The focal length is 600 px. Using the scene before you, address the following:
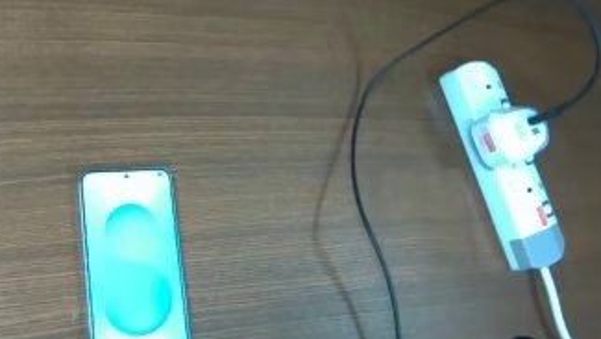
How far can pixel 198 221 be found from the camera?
0.47m

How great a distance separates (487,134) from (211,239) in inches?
11.10

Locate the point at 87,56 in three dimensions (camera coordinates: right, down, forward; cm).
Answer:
(-16.8, -8.9, 45.4)

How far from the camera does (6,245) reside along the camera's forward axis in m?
0.39

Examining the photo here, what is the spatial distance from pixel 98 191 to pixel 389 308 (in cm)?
26.7

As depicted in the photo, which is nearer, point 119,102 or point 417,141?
point 119,102

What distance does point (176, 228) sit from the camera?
0.45 metres

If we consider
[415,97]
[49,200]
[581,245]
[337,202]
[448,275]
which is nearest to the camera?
[49,200]

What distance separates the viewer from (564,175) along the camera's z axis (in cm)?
68.9

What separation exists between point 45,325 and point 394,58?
1.343ft

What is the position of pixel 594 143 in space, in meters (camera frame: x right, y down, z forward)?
(0.327, -0.030, 0.729)

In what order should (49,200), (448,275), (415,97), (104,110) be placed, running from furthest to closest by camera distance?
(415,97) → (448,275) → (104,110) → (49,200)

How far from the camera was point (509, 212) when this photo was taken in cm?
60.3

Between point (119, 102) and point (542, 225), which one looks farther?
point (542, 225)

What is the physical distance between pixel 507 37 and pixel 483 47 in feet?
0.14

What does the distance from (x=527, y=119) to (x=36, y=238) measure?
44.5 cm

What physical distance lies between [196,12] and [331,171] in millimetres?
183

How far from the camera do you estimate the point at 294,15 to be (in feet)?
1.86

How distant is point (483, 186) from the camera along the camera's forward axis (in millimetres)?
618

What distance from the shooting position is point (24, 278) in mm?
392

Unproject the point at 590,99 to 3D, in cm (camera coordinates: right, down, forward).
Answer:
(33.2, -8.2, 74.8)

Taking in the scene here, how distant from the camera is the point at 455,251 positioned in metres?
0.59

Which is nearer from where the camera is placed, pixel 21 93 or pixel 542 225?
pixel 21 93
